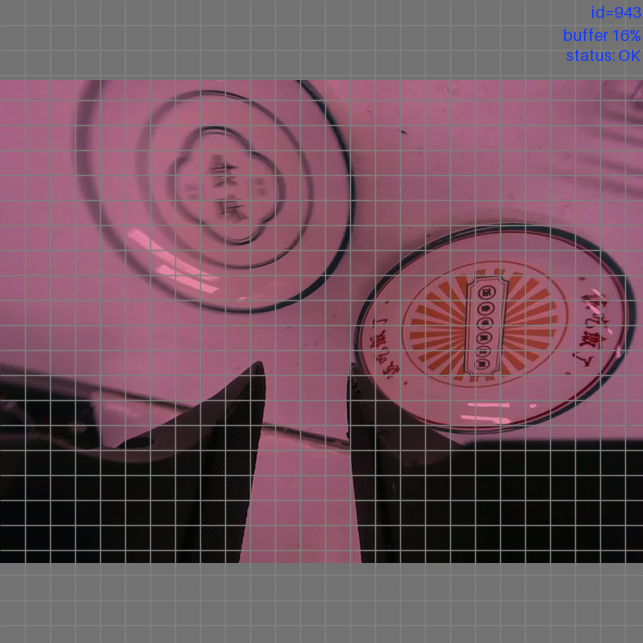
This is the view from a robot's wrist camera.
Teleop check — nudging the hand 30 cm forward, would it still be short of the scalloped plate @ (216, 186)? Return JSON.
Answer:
{"estimate": false}
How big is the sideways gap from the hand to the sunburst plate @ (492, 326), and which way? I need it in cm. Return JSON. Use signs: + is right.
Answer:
{"right_cm": 14.2}
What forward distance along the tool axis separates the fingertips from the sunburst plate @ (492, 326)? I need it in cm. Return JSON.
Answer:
{"estimate_cm": 11.8}
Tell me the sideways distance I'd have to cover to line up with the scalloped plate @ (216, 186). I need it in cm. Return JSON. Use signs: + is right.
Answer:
{"right_cm": -6.7}
